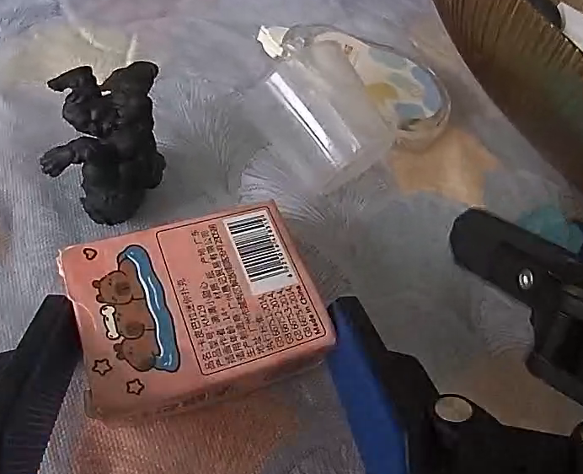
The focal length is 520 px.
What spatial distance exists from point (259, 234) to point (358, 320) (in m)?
0.031

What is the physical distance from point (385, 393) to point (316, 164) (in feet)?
0.308

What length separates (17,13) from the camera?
0.545 feet

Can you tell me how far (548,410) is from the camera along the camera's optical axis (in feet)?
0.513

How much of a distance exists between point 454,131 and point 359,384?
14.8 cm

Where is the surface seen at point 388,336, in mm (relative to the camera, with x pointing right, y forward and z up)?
(29, 151, -29)

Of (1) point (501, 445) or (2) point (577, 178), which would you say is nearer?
(1) point (501, 445)

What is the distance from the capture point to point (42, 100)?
15.0 centimetres

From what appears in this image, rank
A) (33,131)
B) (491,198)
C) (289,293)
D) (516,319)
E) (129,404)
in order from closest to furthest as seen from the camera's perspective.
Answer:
(129,404) → (289,293) → (33,131) → (516,319) → (491,198)

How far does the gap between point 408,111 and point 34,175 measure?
0.132 meters

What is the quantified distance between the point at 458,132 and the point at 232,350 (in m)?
0.153

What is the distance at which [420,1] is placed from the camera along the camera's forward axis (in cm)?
27.2

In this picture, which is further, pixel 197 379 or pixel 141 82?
pixel 141 82

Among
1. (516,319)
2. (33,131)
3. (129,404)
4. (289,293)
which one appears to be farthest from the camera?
(516,319)

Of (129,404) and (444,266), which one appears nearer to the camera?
(129,404)

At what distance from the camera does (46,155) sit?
0.123m

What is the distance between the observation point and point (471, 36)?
18.7 cm

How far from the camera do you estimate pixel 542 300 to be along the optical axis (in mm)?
120

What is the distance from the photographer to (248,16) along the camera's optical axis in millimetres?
209

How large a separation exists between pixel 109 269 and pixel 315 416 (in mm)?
65

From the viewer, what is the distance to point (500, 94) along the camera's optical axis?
0.195 metres

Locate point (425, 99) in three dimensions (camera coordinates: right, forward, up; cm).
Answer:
(5.4, 19.4, 5.2)

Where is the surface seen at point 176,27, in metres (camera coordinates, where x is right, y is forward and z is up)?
(-0.044, 0.190, 0.083)
